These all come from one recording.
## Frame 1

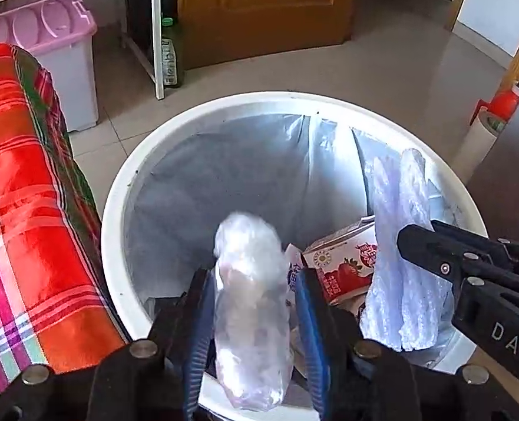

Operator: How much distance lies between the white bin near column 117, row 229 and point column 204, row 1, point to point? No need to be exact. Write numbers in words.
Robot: One thousand eighty-one millimetres
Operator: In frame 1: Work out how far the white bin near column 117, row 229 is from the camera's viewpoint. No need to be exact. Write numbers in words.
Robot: One hundred eighty-four millimetres
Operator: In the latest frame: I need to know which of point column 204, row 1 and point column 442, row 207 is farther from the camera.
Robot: Point column 204, row 1
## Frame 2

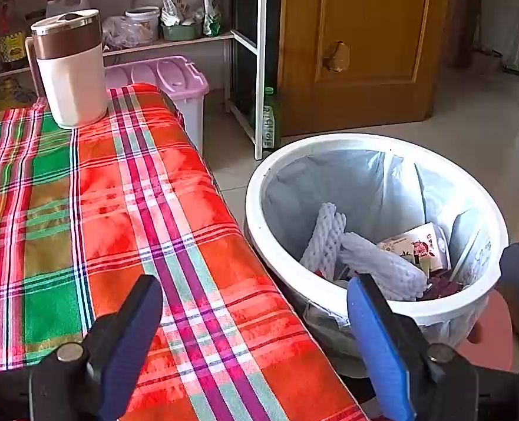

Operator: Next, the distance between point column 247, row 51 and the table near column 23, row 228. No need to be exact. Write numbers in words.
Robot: One thousand one hundred forty-nine millimetres
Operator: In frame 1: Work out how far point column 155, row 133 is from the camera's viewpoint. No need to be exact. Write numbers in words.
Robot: Two hundred thirty-five millimetres
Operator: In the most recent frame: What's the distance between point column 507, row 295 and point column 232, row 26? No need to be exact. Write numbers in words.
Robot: One thousand two hundred eighty-eight millimetres
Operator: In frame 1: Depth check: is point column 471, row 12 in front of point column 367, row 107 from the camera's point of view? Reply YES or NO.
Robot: NO
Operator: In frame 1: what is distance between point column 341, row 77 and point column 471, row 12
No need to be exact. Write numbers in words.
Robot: One thousand three hundred ninety millimetres
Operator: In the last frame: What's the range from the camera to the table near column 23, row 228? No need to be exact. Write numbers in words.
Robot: Two hundred sixty-two millimetres
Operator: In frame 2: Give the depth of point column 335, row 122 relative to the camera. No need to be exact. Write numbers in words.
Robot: One thousand four hundred twenty-eight millimetres
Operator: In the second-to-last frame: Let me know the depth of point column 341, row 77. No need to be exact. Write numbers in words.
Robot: One thousand three hundred eight millimetres
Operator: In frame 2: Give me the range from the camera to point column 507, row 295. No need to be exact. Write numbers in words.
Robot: Seven hundred thirty-three millimetres
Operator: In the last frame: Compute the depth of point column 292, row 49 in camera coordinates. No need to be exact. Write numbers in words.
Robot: One thousand one hundred eighty-eight millimetres
